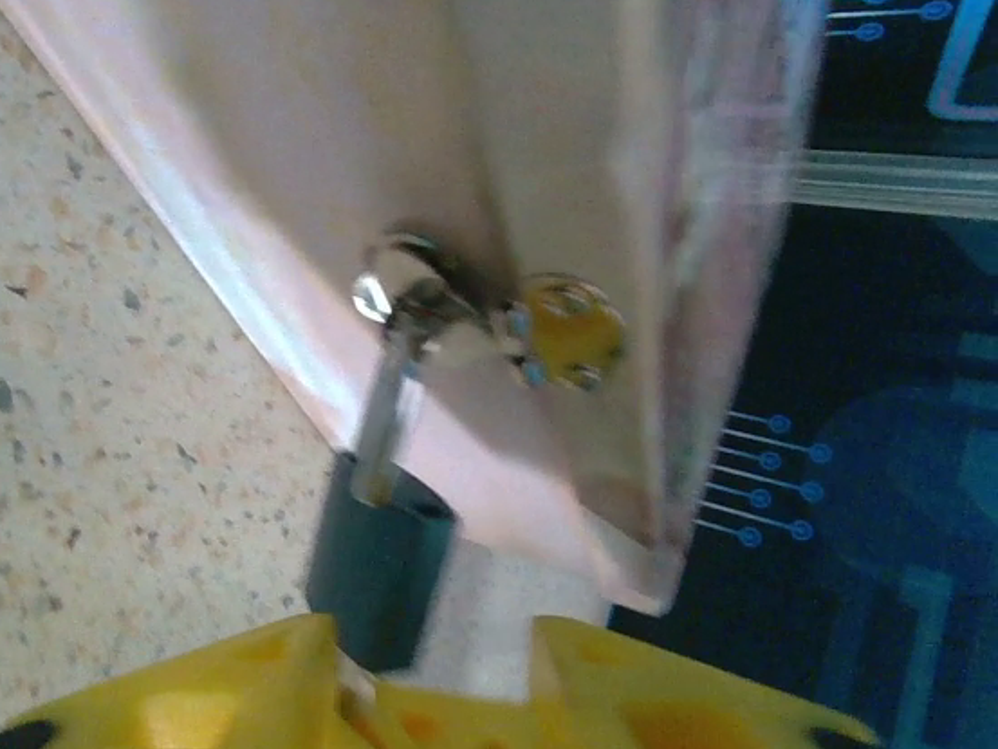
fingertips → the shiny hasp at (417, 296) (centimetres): 4.8
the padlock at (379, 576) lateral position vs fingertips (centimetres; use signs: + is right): -0.7
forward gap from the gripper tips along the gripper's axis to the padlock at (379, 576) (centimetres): 1.3
